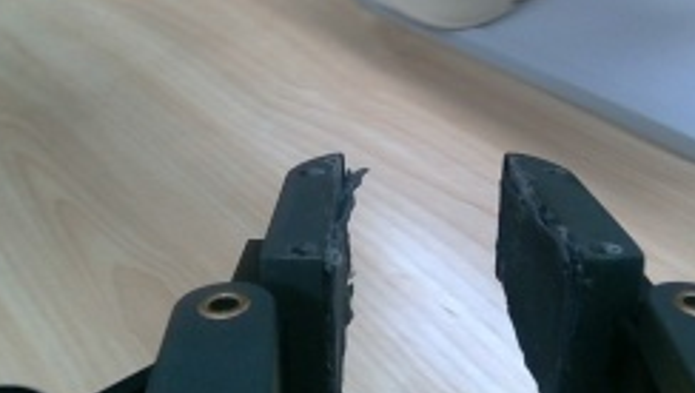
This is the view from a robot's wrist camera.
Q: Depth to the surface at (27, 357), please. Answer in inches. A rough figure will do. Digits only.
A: 11
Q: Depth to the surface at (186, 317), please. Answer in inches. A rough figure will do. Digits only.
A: 3
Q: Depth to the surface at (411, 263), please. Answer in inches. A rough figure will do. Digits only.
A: 10
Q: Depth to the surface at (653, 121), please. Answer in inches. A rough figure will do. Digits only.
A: 10
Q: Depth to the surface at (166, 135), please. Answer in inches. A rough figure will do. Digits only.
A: 13
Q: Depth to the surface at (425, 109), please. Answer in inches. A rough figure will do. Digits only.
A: 12
